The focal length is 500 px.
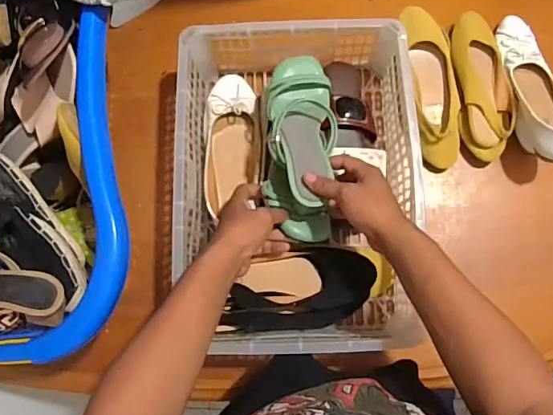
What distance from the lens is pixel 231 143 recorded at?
0.749 meters

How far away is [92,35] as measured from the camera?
1.907 feet

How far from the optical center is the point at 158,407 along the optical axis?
1.375 feet

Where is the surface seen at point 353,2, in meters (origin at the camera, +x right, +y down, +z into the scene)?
(0.134, -0.354, 0.798)

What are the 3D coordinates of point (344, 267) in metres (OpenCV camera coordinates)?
(0.089, 0.080, 0.645)

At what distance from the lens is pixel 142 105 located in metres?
0.786

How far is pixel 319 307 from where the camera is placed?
661 mm

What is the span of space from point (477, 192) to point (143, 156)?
21.22 inches

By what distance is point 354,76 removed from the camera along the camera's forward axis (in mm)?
738

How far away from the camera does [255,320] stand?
0.656 metres

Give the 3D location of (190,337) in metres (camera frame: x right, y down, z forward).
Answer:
(-0.085, 0.131, 0.479)

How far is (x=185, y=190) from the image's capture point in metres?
0.642

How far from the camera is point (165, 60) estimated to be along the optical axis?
2.616 ft
